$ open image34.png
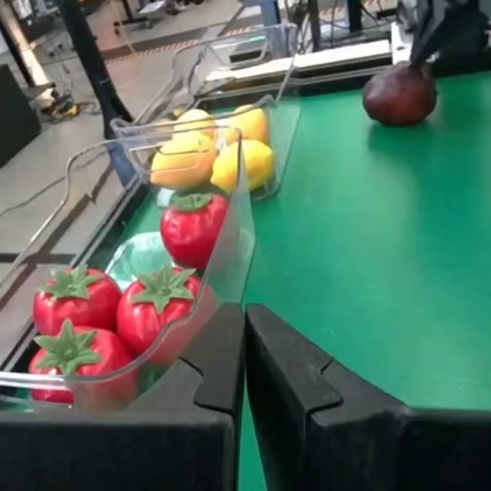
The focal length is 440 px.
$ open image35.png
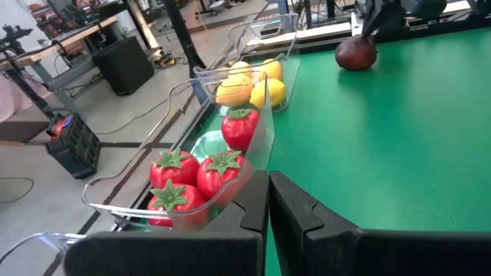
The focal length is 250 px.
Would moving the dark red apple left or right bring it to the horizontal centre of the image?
left
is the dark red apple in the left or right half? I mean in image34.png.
right
